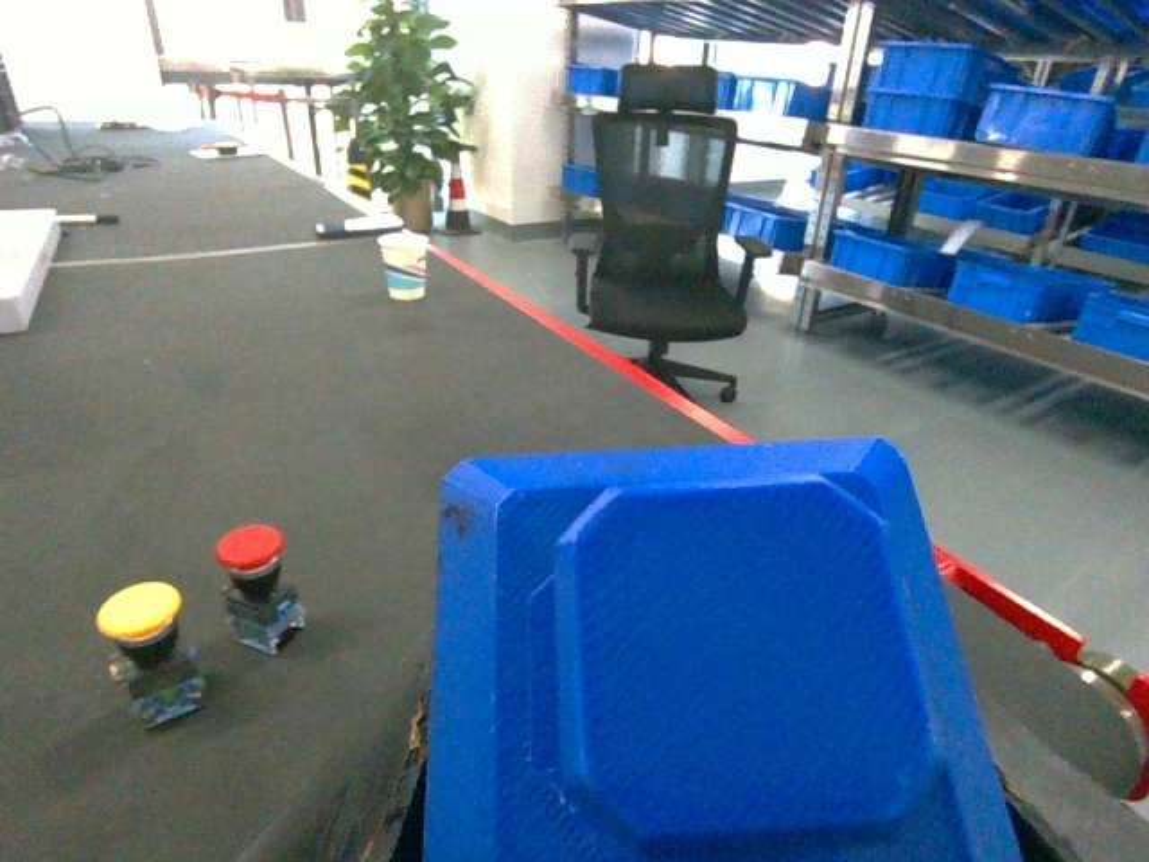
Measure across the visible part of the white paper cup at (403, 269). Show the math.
Real size ≈ 10.4 cm
Edge pixels: (403, 230), (403, 300)
Size in pixels = 300 - 230 = 70 px
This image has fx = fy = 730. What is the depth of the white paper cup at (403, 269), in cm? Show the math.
Distance from the camera = focal length × real size / size in pixels = 730 × 10.4 / 70 = 108.5 cm
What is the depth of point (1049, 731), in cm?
45.2
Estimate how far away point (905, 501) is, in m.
0.072
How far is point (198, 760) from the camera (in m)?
0.393
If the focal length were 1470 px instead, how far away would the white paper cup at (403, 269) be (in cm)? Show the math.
Distance from the camera = focal length × real size / size in pixels = 1470 × 10.4 / 70 = 218.4 cm
